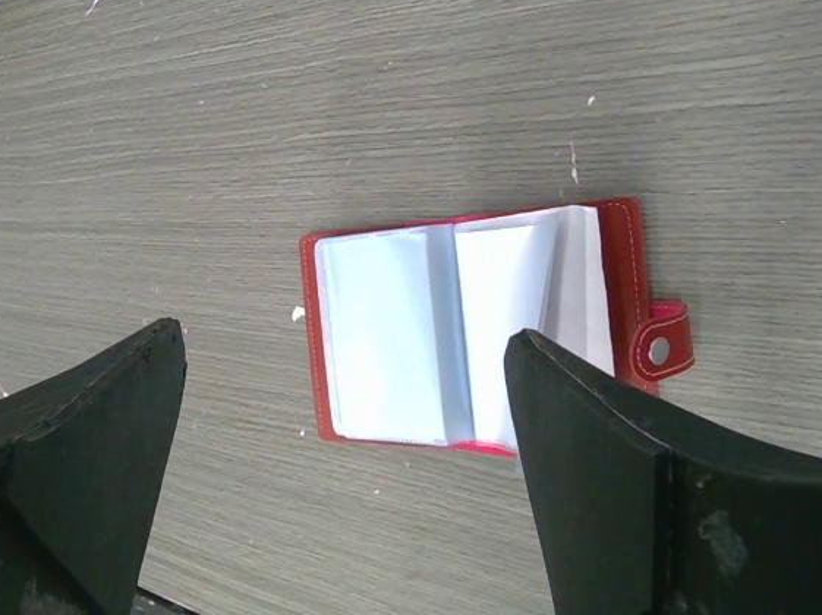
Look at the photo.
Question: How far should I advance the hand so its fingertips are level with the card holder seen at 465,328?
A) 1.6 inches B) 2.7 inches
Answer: B

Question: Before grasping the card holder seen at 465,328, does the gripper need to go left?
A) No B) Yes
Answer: A

